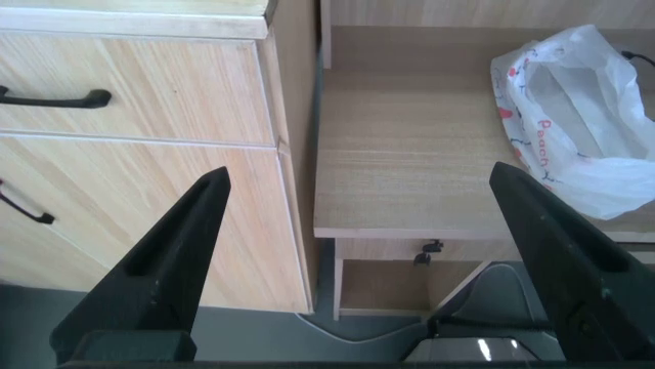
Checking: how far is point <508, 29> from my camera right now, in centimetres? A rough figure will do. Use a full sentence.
From where the picture was taken, point <508, 29> is about 68 cm away.
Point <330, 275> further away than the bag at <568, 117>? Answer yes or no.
Yes
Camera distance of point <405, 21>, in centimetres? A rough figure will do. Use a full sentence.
Measured from the camera, point <405, 21> is 67 cm away.
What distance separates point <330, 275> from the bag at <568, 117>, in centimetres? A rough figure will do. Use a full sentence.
A straight line from point <330, 275> to the bag at <568, 117> would be 78 cm long.
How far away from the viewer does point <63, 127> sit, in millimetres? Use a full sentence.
In camera coordinates, point <63, 127> has a depth of 369 mm.
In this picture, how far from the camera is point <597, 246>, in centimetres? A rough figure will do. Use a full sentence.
The depth of point <597, 246> is 9 cm.
